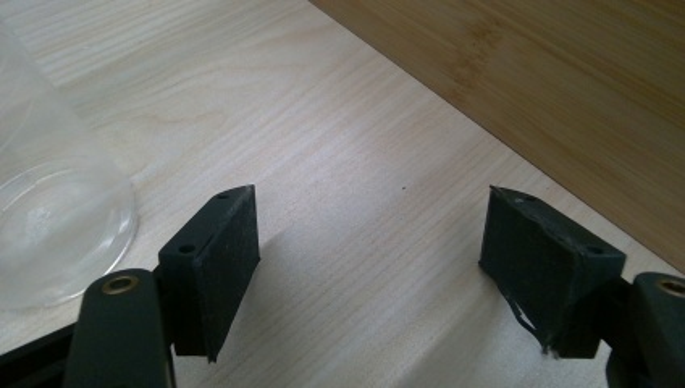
Distance of pixel [590, 283] from camera < 0.14 meters? True or false?
Answer: true
How far off is pixel [538, 80] from pixel [427, 240]?
Answer: about 0.057 meters
depth from camera for pixel [96, 120]
Answer: about 0.134 meters
need distance pixel [658, 207] to pixel [655, 97]
Answer: about 0.034 meters
What distance separates pixel [655, 97] from the camera?
Answer: about 0.082 meters
